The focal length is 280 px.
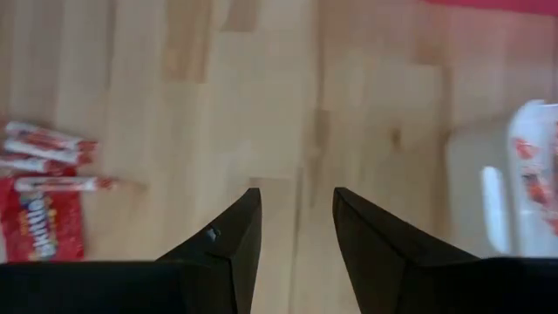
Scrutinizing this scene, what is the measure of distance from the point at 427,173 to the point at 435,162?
0.012 metres

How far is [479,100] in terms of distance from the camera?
0.250m

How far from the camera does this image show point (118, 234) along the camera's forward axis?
0.820 ft

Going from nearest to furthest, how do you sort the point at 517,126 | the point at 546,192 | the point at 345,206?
the point at 345,206, the point at 517,126, the point at 546,192

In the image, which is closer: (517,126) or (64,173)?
(517,126)

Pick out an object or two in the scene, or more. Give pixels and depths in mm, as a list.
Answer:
- sticks (52, 165): 244 mm

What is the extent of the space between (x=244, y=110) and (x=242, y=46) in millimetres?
57

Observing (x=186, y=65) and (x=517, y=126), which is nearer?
(x=517, y=126)

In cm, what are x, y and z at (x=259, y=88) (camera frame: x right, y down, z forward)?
(-1.6, -6.0, 25.2)

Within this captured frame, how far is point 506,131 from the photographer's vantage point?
0.173 meters

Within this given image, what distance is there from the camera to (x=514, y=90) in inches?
9.86

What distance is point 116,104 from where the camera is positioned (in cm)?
25.2

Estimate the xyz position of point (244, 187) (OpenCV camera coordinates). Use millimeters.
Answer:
(-29, 28, 250)

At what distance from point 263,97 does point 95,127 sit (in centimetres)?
15.3

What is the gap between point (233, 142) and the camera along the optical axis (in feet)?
0.823

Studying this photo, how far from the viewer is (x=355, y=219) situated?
3.48 inches

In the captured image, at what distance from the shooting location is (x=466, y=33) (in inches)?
9.90

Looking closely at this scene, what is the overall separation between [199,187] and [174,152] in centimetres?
3.8
